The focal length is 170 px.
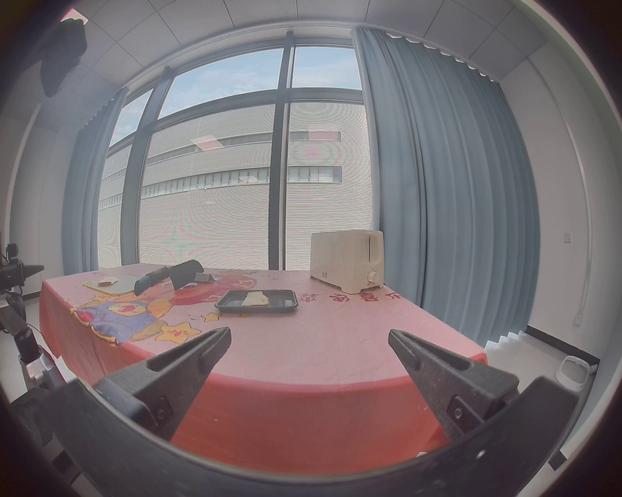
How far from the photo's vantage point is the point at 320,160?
101.7 centimetres

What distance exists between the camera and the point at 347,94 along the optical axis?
0.957 m

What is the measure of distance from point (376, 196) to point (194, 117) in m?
1.613

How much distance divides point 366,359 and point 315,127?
1276mm

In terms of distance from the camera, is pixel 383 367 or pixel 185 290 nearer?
pixel 383 367

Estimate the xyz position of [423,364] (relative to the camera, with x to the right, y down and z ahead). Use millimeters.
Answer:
(55, 56, 62)

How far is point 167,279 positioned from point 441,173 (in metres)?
1.454

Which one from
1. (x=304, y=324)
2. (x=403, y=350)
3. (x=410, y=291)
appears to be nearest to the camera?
(x=403, y=350)

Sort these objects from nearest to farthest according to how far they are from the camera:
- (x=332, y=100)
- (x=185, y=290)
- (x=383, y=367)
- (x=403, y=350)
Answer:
(x=403, y=350) < (x=383, y=367) < (x=185, y=290) < (x=332, y=100)

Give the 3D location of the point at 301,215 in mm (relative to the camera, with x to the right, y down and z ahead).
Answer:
(-53, -208, 1042)

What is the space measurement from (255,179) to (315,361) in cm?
112.2

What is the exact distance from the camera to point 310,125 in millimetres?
1005

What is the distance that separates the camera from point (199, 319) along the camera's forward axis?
244 millimetres

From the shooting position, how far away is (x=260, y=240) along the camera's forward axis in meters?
1.073

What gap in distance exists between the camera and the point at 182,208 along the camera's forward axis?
1.097 meters

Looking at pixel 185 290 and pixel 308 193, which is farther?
pixel 308 193

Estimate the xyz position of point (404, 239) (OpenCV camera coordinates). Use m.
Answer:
(0.487, -0.047, 0.799)

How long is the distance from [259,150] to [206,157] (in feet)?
1.447

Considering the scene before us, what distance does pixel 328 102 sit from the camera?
99.0 cm

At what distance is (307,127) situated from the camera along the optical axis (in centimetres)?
100.7

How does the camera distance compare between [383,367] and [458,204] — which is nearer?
[383,367]

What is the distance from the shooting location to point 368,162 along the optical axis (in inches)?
39.18

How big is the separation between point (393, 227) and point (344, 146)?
636mm
